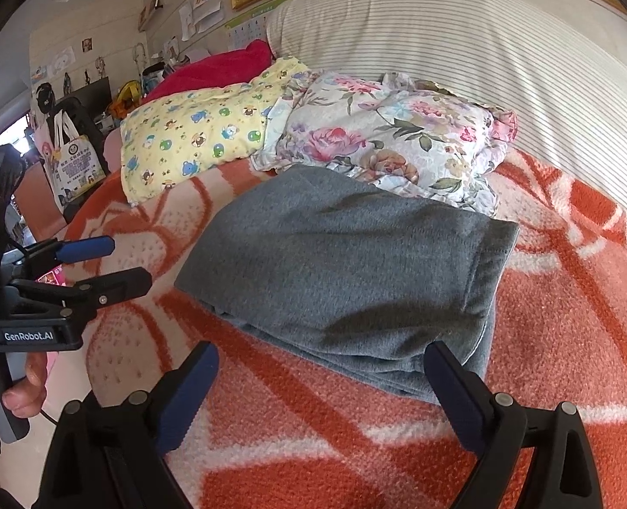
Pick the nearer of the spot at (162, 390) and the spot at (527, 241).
The spot at (162, 390).
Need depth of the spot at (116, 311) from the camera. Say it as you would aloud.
Two hundred ninety-one millimetres.
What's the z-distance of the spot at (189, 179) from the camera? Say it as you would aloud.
Four hundred eighty-two millimetres.
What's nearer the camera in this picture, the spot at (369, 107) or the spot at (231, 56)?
The spot at (369, 107).
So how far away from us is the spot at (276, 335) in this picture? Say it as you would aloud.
Two hundred six millimetres.
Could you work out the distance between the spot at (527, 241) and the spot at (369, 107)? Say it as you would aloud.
Three hundred forty-six millimetres.
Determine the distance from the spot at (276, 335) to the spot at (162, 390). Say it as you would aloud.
One hundred thirty-eight millimetres.
